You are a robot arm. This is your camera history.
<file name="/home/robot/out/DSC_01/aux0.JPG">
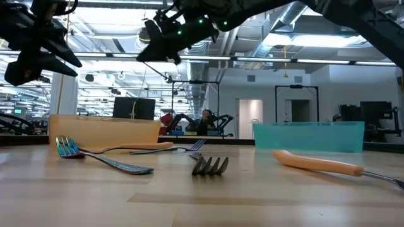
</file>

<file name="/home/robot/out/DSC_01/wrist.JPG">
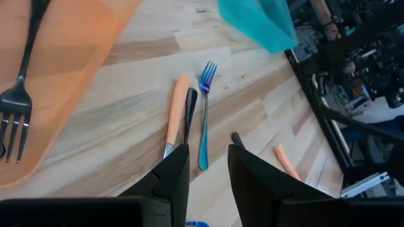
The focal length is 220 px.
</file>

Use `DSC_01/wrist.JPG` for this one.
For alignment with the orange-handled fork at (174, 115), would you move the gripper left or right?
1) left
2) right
1)
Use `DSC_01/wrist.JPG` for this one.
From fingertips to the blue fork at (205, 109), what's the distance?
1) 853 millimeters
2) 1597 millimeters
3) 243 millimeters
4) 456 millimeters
3)
